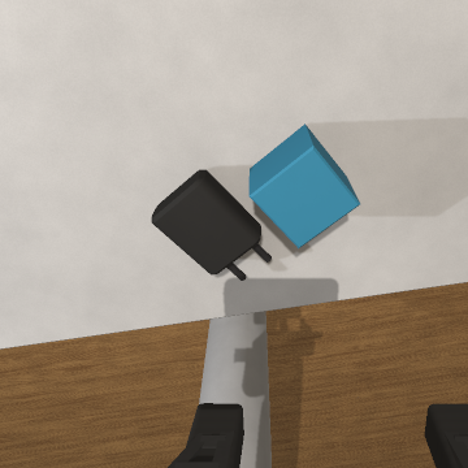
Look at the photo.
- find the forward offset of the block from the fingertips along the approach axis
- Estimated 12.0 cm.
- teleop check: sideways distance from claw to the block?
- Roughly 0.5 cm to the left.
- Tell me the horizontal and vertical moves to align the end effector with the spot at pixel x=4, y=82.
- Slide 14.2 cm to the left and 6.4 cm up.
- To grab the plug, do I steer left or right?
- Easy: left.
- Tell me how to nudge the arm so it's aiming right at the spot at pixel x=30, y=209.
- Go 14.9 cm to the left and 0.0 cm up.
